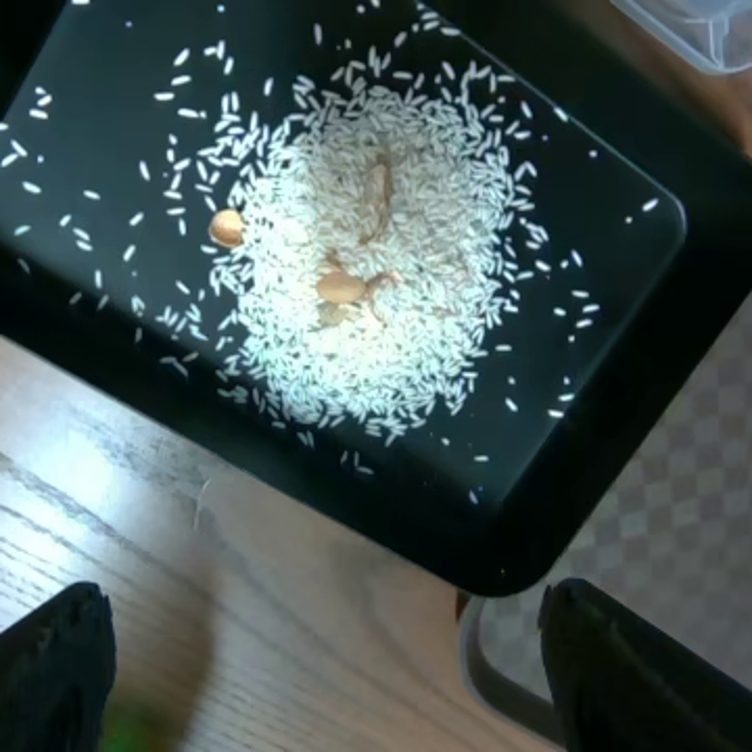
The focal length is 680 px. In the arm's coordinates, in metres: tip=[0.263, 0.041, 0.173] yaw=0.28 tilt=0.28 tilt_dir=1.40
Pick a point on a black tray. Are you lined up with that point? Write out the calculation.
Black tray: at (677, 260)
Going straight down, the gripper lands at: (262, 370)
Error right in the image ≈ 0.172 m
Error up in the image ≈ 0.045 m
Image right, in the arm's axes = (cos(yaw), sin(yaw)) = (cos(0.28), sin(0.28)) = (0.961, 0.276)
Image up, in the arm's axes = (-sin(yaw), cos(yaw)) = (-0.276, 0.961)
Move = error right × image right + error up × image up = 0.172 × (0.961, 0.276) + 0.045 × (-0.276, 0.961) = (0.153, 0.091) m
Target = tip + move = (0.263, 0.041) + (0.153, 0.091) = (0.416, 0.132) m
Distance to move = √(0.153² + 0.091²) = 0.178 m
Lined up (within 0.02 m)? 0.178 ≥ 0.02, so no
